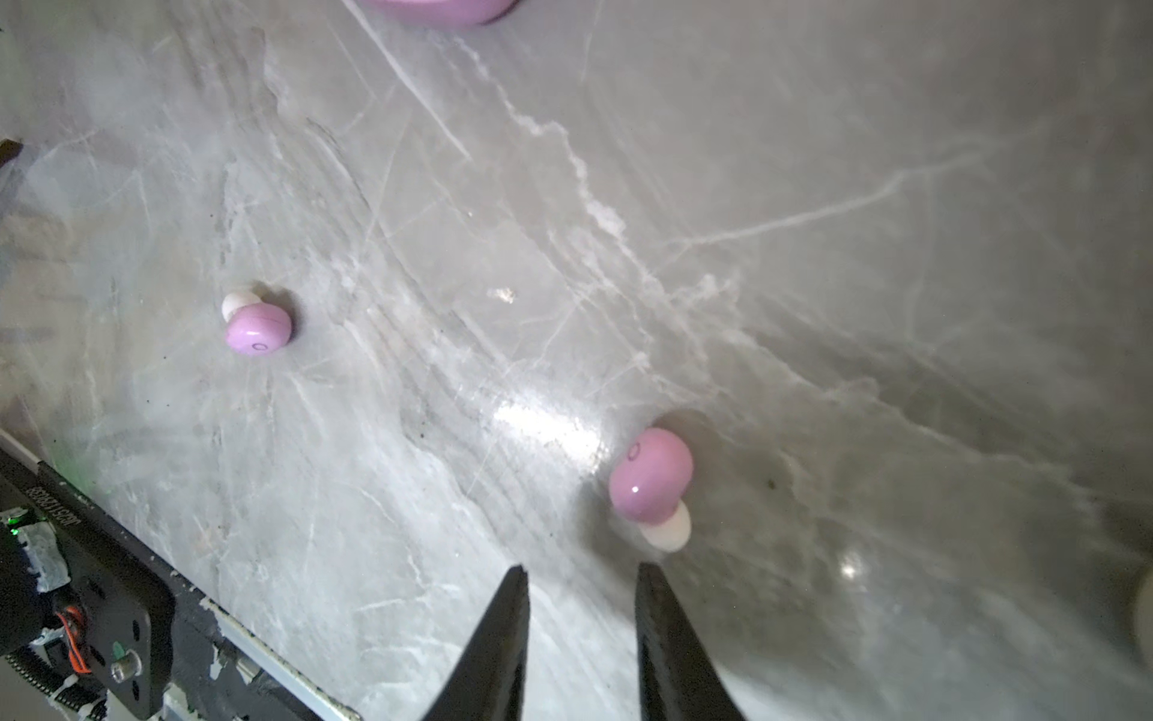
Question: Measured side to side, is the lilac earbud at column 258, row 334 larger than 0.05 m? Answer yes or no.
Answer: No.

